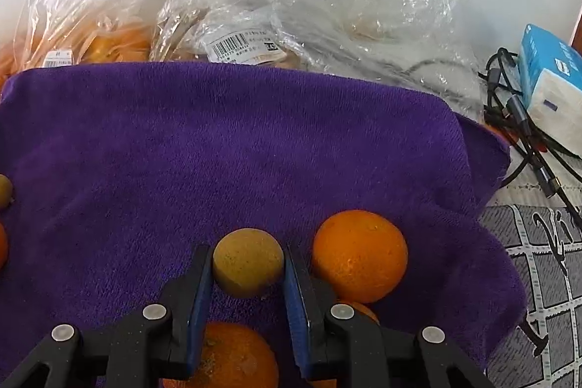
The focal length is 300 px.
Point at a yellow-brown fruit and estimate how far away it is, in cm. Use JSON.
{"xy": [248, 261], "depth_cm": 10.4}
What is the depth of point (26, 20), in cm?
23.3
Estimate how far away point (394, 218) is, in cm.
13.8
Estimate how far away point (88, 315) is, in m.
0.123
